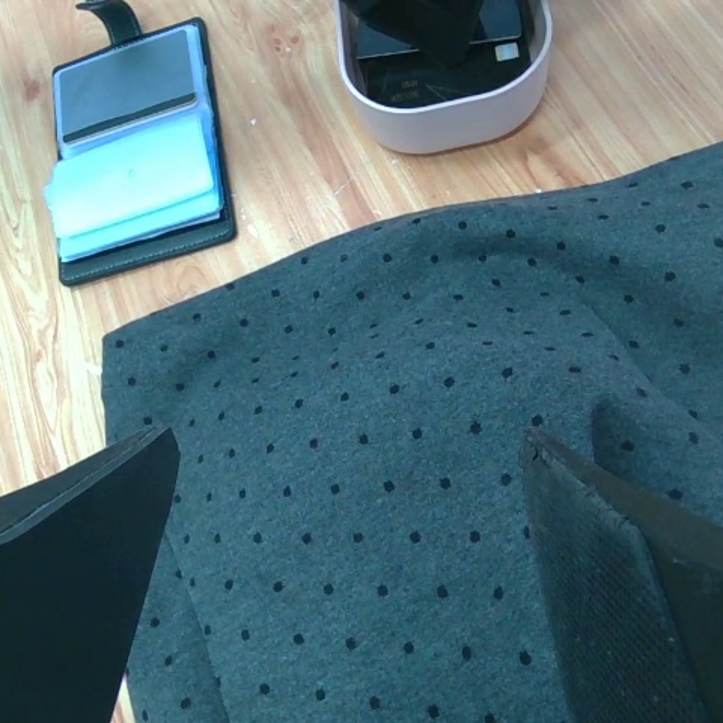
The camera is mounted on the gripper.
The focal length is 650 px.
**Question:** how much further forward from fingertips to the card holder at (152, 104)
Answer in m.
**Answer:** Around 0.274 m to go.

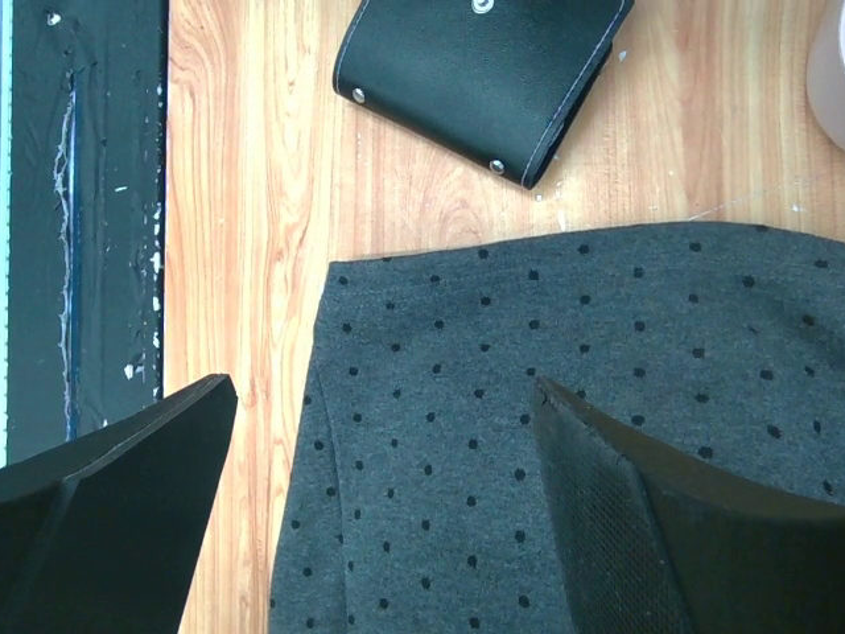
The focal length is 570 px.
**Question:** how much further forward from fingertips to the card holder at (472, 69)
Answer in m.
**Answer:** Around 0.141 m to go.

